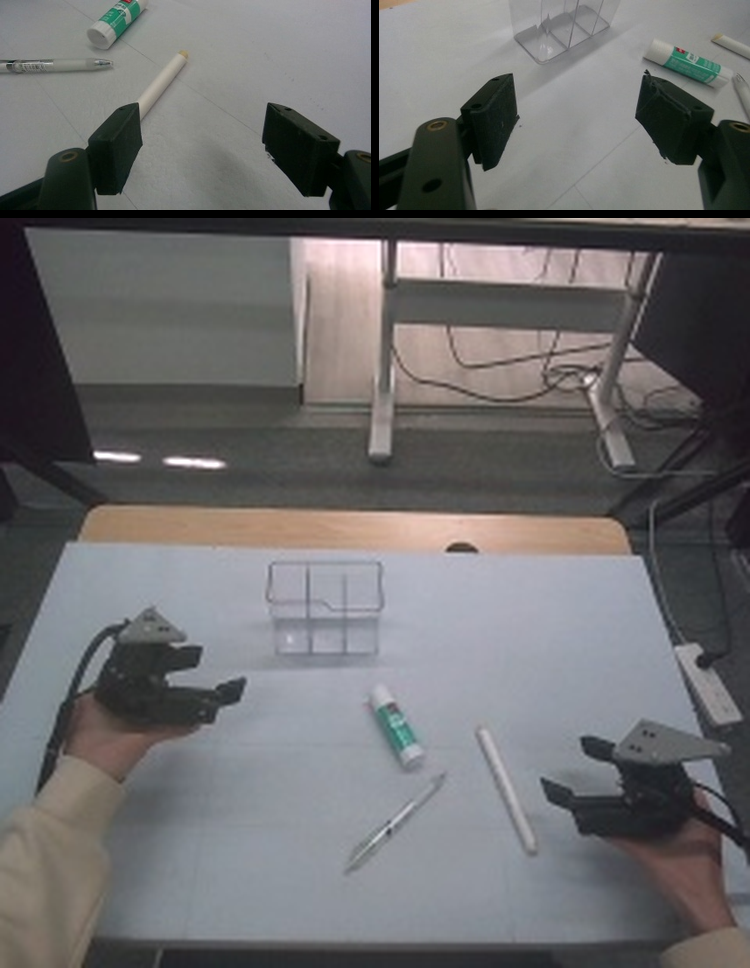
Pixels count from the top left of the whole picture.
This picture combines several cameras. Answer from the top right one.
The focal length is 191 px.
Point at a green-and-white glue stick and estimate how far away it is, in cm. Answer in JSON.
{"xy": [691, 61], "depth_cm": 21.9}
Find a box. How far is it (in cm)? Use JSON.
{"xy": [567, 26], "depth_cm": 20.5}
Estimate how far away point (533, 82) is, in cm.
20.8
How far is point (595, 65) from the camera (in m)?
0.23
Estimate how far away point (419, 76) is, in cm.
19.4
